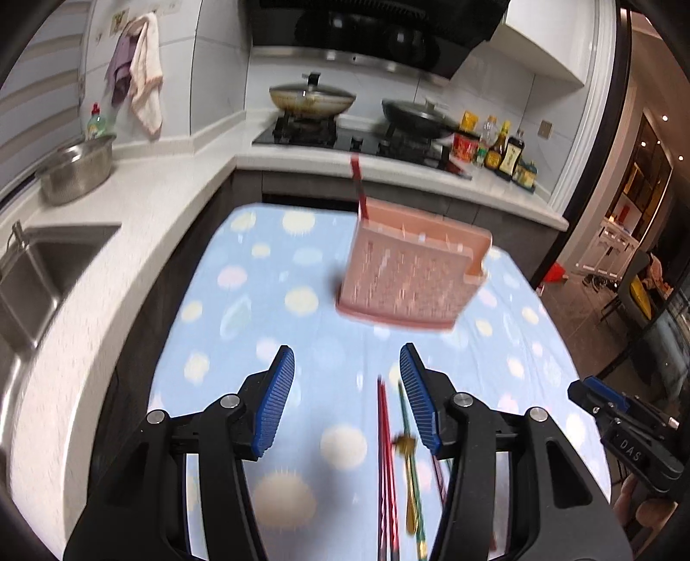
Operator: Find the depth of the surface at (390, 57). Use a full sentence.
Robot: Along the camera's viewing axis, the surface at (390, 57) is 822 mm out.
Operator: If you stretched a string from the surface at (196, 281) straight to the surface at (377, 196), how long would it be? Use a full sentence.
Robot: From the surface at (196, 281) to the surface at (377, 196) it is 584 mm.
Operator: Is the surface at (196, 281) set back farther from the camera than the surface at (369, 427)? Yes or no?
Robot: Yes
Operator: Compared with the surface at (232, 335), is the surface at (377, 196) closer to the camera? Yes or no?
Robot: No
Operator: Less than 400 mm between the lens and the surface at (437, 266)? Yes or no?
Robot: Yes
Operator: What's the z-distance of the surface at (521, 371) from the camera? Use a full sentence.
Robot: The image puts the surface at (521, 371) at a depth of 338 mm.
